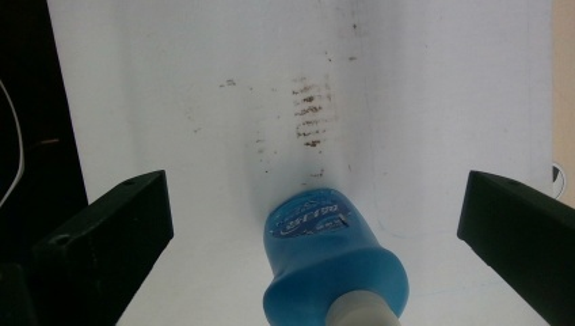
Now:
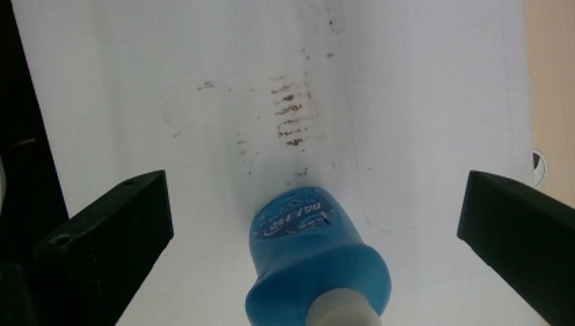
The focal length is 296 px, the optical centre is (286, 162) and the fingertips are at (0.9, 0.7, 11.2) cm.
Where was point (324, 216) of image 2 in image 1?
[341, 218]
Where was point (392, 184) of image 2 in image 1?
[407, 189]
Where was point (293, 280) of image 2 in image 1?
[312, 280]
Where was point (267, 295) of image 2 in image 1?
[286, 294]
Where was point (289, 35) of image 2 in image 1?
[313, 37]
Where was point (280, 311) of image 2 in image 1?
[298, 311]
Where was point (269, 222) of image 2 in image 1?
[285, 221]
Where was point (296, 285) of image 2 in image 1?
[315, 286]
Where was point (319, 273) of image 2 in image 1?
[338, 275]
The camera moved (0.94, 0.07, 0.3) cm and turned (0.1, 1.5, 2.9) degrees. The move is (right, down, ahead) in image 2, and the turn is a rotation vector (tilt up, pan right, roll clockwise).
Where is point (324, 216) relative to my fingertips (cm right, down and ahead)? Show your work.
Match in image 1: (341, 218)
Lens distortion: small
With the camera's turn undone = (341, 218) rotated by (-0.1, -1.5, -2.9) degrees = (336, 216)
Parallax in x = 336 - 324 = 12 px
Pixels from centre = 336 - 286 = 50 px
Depth = (focal length × move right - pixels from centre × move ahead) / parallax = (296 × 0.94 - 50 × 0.3) / 12 = (278.24 - 15) / 12 = 263.24 / 12 = 21.9 cm
Right of the camera = (x - centre x) × depth / focal length = (324 - 286) × 21.9 / 296 = 2.8 cm
Down from the camera = (y - centre y) × depth / focal length = (216 - 162) × 21.9 / 296 = 4.0 cm
Offset = (right, down, depth) - fingertips = (2.8, 4.0, 21.9) - (0.9, 0.7, 11.2) = (1.9, 3.3, 10.7) cm
Between the fingers? no
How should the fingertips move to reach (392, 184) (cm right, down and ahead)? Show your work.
Match in image 1: (407, 189)
Lens distortion: small
With the camera's turn undone = (407, 189) rotated by (-0.1, -1.5, -2.9) degrees = (399, 183)
Parallax in x = 399 - 392 = 7 px, too small to triangulate
Depth ≈ 31.7 cm
Right of the camera = (x - centre x) × depth / focal length = (392 - 286) × 31.7 / 296 = 11.4 cm
Down from the camera = (y - centre y) × depth / focal length = (184 - 162) × 31.7 / 296 = 2.4 cm
Offset = (right, down, depth) - fingertips = (11.4, 2.4, 31.7) - (0.9, 0.7, 11.2) = (10.5, 1.7, 20.5) cm
Between the fingers? no
